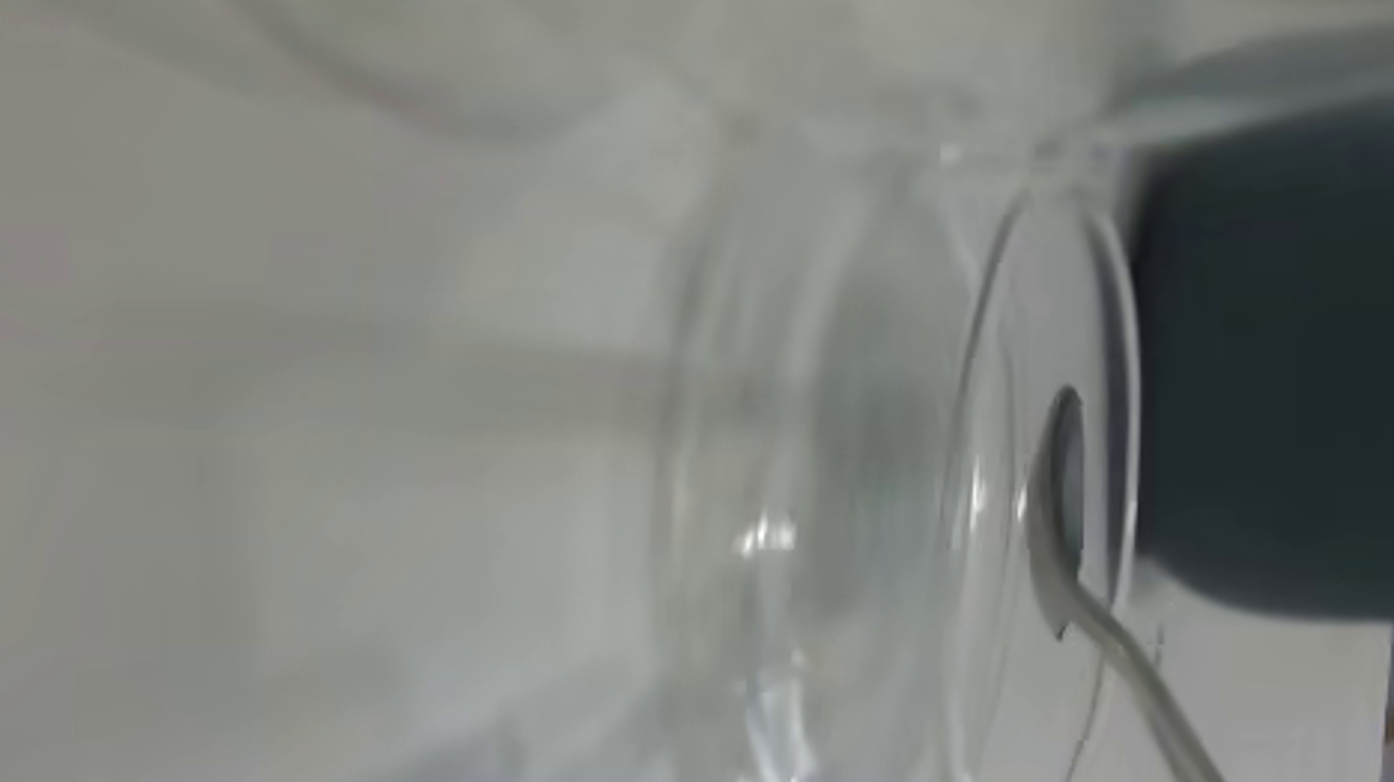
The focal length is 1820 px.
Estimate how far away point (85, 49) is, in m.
0.105
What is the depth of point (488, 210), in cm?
14.3
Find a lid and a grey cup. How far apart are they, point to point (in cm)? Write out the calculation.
Lid: at (1022, 747), depth: about 29.4 cm
Grey cup: at (1362, 362), depth: about 28.5 cm
Offset in the image plane: about 7.9 cm
Depth offset = 29.4 - 28.5 = 0.9 cm
Distance = sqrt(offset in the image plane^2 + depth offset^2) = sqrt(7.9^2 + 0.9^2) = 8.0 cm
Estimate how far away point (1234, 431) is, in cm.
29.7
